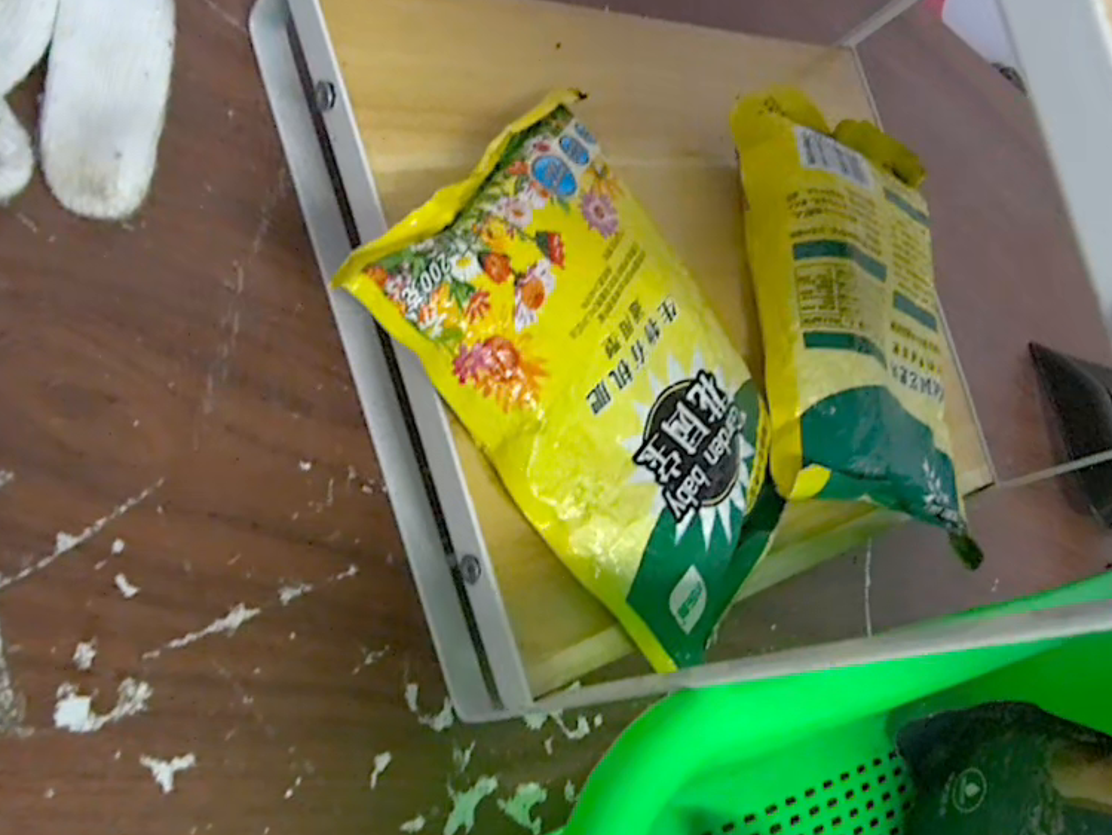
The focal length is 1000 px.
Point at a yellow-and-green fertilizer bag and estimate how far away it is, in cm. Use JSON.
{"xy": [524, 280], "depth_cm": 25.8}
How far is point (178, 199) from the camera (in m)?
0.269
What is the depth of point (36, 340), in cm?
23.8
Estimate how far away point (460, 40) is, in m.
0.301
